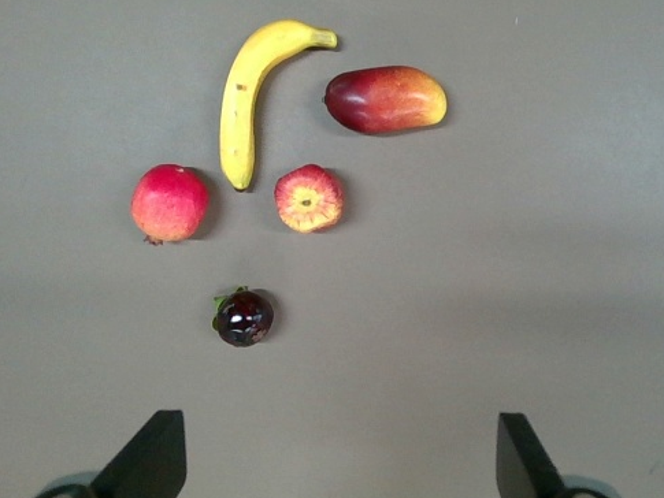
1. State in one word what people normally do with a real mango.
Eat
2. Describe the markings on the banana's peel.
A few small dark spots
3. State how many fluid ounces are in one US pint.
16 fluid ounces
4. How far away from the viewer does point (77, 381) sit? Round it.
Measured from the camera, point (77, 381) is 65 cm away.
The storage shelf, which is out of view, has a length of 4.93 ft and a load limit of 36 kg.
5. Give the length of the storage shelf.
4.93 ft
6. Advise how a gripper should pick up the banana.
Grip it gently around the middle so it doesn't bruise.
